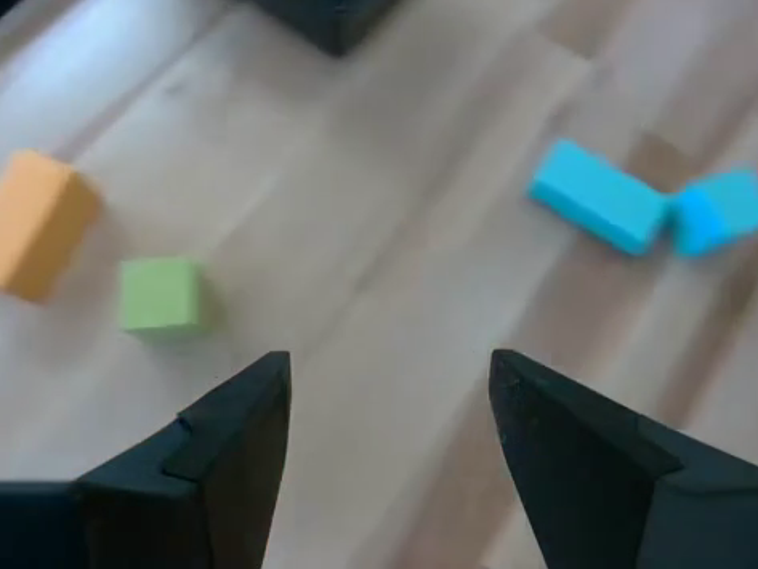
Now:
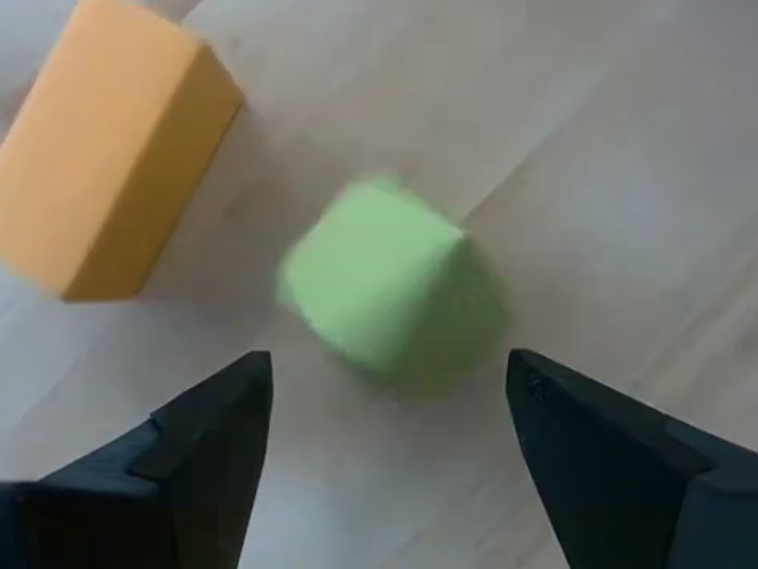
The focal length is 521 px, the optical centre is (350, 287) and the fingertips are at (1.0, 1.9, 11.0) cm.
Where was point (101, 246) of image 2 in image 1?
[20, 269]
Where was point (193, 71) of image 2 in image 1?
[68, 186]
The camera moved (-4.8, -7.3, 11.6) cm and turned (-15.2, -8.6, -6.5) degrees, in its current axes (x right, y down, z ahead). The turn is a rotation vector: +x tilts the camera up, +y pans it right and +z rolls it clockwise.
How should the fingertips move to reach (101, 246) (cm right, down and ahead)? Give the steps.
Match in image 1: (20, 269)
Lens distortion: small
Without the rotation = (20, 269) rotated by (15.2, 8.6, 6.5) degrees = (119, 100)
Parallax in y = 100 - 246 = -146 px
Pixels from centre = 100 - 287 = -187 px
Depth = (focal length · move down - pixels from centre · move ahead) / parallax = (521 · (-7.3) - (-187) · 11.6) / (-146) = (-3803.3 - (-2169.2)) / (-146) = -1634.1 / (-146) = 11.2 cm
Right of the camera = (x - centre x) · depth / focal length = (101 - 350) · 11.2 / 521 = -5.4 cm
Down from the camera = (y - centre y) · depth / focal length = (246 - 287) · 11.2 / 521 = -0.9 cm
From the fingertips = (right, down, depth) - fingertips = (-5.4, -0.9, 11.2) - (1.0, 1.9, 11.0) = (-6.4, -2.8, 0.2) cm
Would the fingertips close on that exact spot? no
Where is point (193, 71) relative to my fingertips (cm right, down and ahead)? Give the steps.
Match in image 1: (68, 186)
Lens distortion: small
Without the rotation = (68, 186) rotated by (15.2, 8.6, 6.5) degrees = (162, 15)
Parallax in y = 15 - 71 = -56 px
Pixels from centre = 15 - 287 = -272 px
Depth = (focal length · move down - pixels from centre · move ahead) / parallax = (521 · (-7.3) - (-272) · 11.6) / (-56) = (-3803.3 - (-3155.2)) / (-56) = -648.1 / (-56) = 11.6 cm
Right of the camera = (x - centre x) · depth / focal length = (193 - 350) · 11.6 / 521 = -3.5 cm
Down from the camera = (y - centre y) · depth / focal length = (71 - 287) · 11.6 / 521 = -4.8 cm
From the fingertips = (right, down, depth) - fingertips = (-3.5, -4.8, 11.6) - (1.0, 1.9, 11.0) = (-4.5, -6.7, 0.6) cm
Would the fingertips close on that exact spot? no
